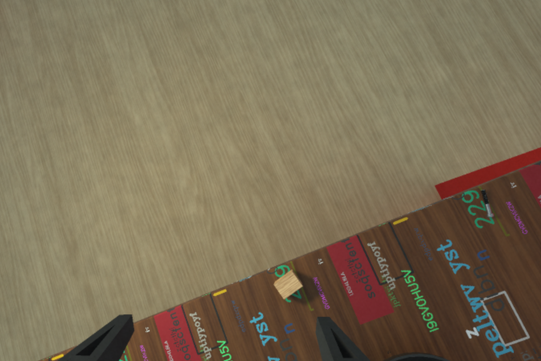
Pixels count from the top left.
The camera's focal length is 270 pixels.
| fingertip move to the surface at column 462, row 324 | 11.6 inches right, 7.7 inches down and 8.8 inches forward. |
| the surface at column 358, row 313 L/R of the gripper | Right. |
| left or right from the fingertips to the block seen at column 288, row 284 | Right. |
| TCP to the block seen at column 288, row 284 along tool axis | 9.7 inches. |
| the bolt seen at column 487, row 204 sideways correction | 13.1 inches right. |
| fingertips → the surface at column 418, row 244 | 14.9 inches. |
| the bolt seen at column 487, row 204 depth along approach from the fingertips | 10.9 inches. |
